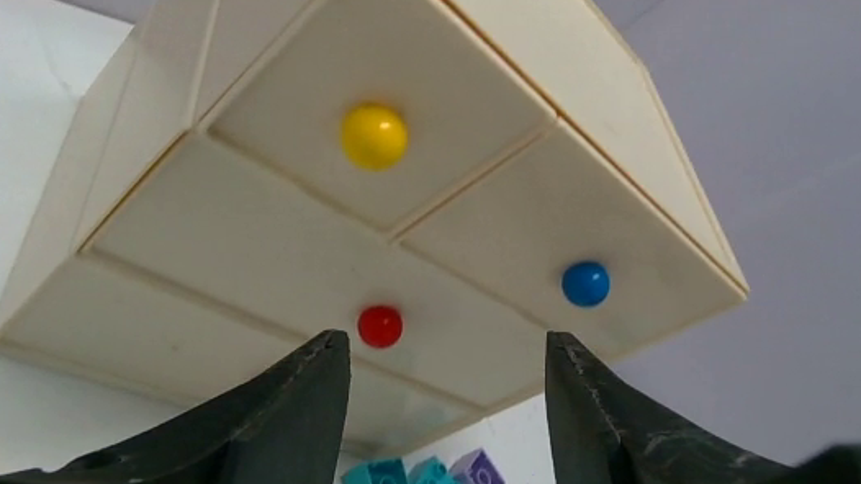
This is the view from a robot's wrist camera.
If the image were rotated 180 degrees, which side of the yellow knob seen at (374, 134) would the blue knob seen at (585, 283) be on, left or right? left
From the camera's view, does putting your hand on the right side of the yellow knob seen at (374, 134) and pushing move the yellow knob seen at (374, 134) toward the blue knob seen at (585, 283)? no
Suppose a person claims the yellow knob seen at (374, 134) is farther from the lens than the red knob seen at (380, 326). Is that person right or wrong? wrong
Pulled directly away from the camera, would the yellow knob seen at (374, 134) lead the way ahead of the red knob seen at (380, 326)? no
Scanning the photo bottom row first and moving up, which gets encountered later, the blue knob seen at (585, 283) or the yellow knob seen at (374, 134)? the yellow knob
